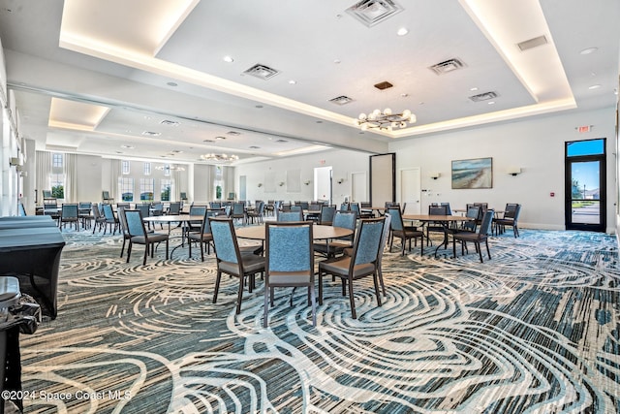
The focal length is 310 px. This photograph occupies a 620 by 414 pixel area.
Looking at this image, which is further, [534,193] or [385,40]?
[534,193]

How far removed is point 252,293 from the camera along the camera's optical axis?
3.54m

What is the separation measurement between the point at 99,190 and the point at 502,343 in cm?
1985

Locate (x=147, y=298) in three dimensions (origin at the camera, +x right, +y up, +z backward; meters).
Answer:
(-1.79, -1.00, -3.41)

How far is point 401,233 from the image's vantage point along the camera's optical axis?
221 inches

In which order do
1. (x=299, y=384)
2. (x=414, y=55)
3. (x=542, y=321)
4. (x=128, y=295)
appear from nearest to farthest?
(x=299, y=384) → (x=542, y=321) → (x=128, y=295) → (x=414, y=55)

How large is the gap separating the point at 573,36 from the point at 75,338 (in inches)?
293

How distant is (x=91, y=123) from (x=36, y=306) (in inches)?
447

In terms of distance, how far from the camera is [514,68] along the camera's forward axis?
239 inches

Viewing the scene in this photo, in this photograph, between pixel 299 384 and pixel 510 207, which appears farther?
pixel 510 207

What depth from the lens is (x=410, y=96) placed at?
296 inches

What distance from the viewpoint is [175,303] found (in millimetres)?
3219

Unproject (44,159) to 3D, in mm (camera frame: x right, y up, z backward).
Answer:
(-13313, 2376, -15492)

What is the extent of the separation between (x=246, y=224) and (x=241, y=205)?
172 centimetres

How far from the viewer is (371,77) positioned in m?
6.27

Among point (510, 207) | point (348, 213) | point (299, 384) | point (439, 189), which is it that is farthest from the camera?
point (439, 189)

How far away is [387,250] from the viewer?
6281 millimetres

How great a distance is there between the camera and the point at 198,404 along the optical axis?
5.40 feet

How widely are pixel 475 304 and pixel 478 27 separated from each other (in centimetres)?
392

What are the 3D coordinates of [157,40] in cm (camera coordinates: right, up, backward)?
(-245, 268, -498)

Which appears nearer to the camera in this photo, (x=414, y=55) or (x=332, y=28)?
(x=332, y=28)

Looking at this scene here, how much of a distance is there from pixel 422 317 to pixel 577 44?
5.48m

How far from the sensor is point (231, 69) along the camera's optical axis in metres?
5.92
